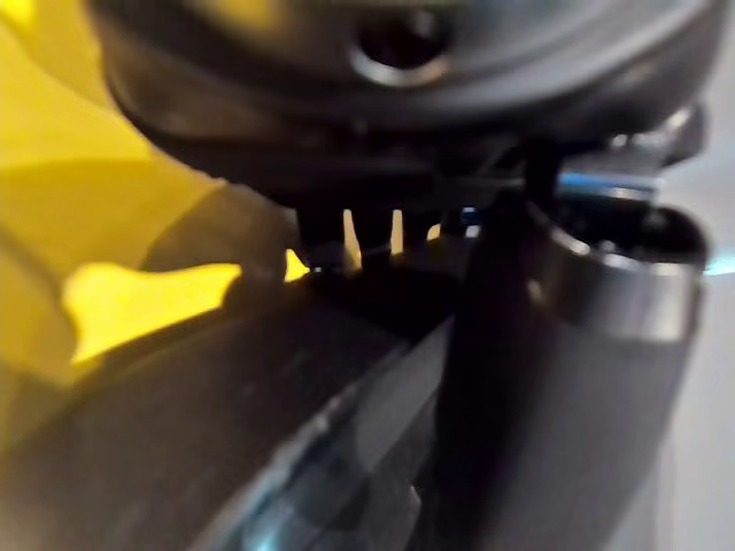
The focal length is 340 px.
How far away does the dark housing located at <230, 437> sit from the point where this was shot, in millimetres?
59 mm
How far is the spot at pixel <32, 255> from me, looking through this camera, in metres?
0.090 m
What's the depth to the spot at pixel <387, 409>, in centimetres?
7.1 cm
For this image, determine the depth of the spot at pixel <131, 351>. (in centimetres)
6.5 cm
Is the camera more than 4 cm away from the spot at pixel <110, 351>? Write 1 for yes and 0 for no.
1
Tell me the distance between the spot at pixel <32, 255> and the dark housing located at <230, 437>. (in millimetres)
81 mm
